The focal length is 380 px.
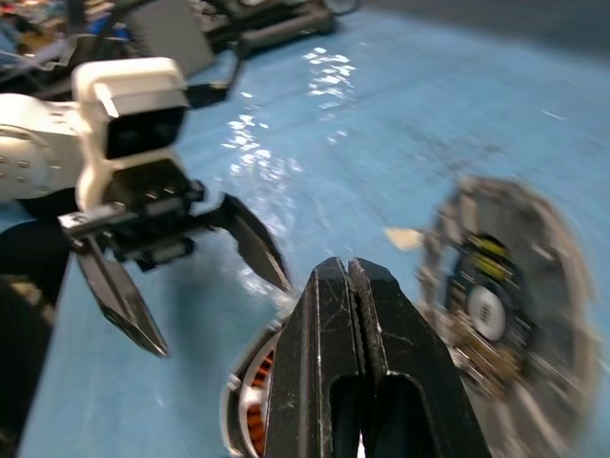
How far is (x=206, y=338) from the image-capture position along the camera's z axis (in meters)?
0.263

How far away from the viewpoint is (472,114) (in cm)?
37.2

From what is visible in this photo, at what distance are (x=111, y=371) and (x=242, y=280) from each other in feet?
0.369

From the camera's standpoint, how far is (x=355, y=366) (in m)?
0.061

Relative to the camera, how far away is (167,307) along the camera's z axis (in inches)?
11.58

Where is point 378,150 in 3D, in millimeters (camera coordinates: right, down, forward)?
(78, -80, 374)

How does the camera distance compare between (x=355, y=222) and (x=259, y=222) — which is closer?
(x=259, y=222)

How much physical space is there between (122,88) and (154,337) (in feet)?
0.384

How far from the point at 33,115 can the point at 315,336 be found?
0.866 ft

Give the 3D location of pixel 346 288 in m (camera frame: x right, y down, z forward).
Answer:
(0.010, 0.012, 0.079)

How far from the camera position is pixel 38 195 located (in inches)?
10.30

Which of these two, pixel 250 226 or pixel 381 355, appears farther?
pixel 250 226

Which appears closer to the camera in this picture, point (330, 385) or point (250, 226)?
point (330, 385)

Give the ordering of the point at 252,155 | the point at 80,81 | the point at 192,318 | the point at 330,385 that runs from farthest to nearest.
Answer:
the point at 252,155 → the point at 192,318 → the point at 80,81 → the point at 330,385

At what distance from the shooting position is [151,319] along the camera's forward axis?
0.564ft

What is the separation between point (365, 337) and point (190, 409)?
19.7 cm

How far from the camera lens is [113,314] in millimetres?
167

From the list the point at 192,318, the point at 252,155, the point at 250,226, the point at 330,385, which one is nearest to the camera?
the point at 330,385

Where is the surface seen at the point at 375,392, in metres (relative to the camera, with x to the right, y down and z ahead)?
(0.012, 0.027, 0.062)

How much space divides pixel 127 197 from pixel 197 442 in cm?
14.2

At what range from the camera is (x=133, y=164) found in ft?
0.693

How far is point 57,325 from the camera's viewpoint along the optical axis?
0.319 metres

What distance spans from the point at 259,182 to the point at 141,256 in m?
0.188
